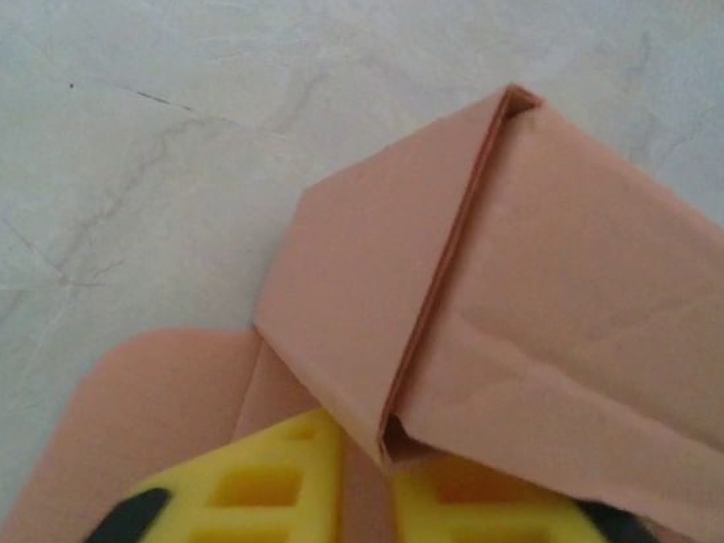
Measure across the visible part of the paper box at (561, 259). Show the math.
Physical size ≈ 3.7 cm
Edge pixels: (512, 473), (590, 137)
Size in the image = √((590 - 512)² + (473 - 137)²) = 345 px
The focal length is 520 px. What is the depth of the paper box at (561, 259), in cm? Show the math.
Distance = focal length · physical size / size in the image = 520 · 3.7 / 345 = 5.6 cm
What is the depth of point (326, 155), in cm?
18.7
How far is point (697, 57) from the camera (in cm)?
38.5
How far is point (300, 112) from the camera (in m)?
0.192
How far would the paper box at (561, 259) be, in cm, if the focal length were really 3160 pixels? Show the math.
Distance = focal length · physical size / size in the image = 3160 · 3.7 / 345 = 33.9 cm
